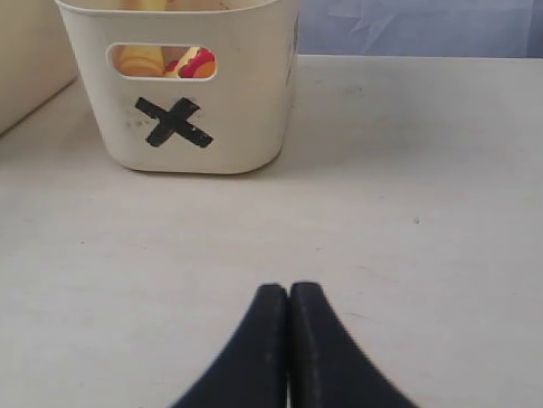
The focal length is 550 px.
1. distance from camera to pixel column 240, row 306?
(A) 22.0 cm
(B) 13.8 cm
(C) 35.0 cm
(C)
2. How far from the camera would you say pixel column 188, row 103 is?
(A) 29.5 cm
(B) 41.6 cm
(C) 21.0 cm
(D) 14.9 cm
(B)
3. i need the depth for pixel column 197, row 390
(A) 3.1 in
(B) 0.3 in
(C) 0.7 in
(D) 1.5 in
(A)
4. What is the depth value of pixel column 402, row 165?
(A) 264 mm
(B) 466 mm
(B)
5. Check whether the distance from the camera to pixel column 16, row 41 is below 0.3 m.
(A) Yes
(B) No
(B)
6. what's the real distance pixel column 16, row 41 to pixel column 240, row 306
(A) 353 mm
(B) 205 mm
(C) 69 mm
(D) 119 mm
(A)
